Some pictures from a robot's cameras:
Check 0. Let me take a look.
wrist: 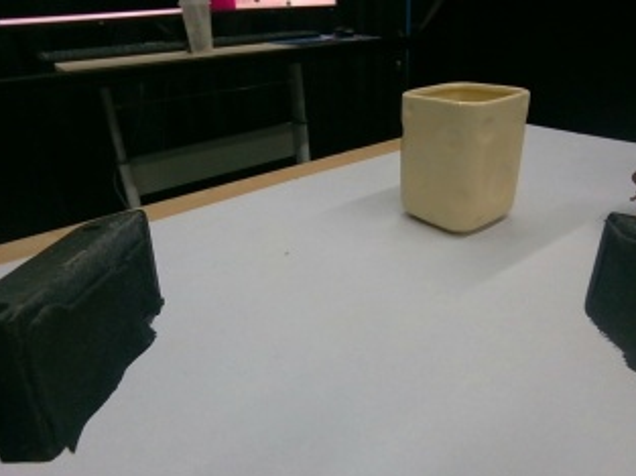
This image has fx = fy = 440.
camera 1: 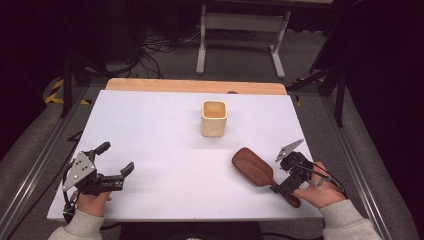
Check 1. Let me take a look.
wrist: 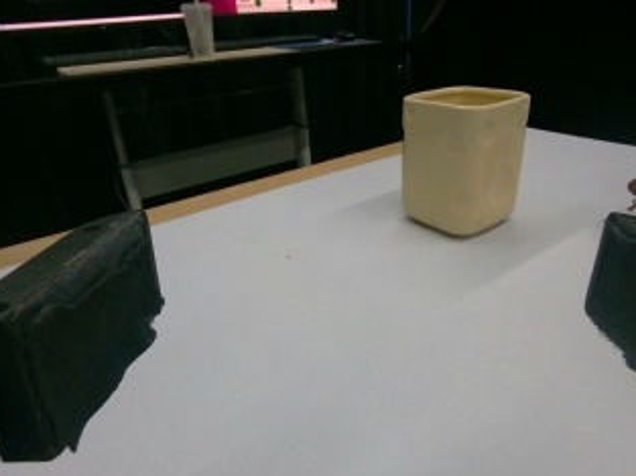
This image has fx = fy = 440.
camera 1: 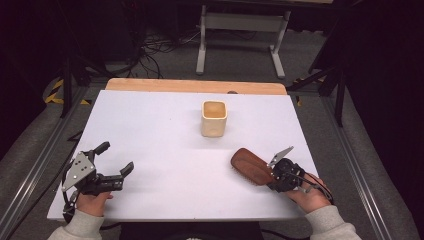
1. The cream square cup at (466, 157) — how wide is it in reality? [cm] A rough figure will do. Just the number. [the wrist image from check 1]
10
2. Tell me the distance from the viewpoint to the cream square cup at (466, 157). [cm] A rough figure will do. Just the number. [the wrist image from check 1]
34
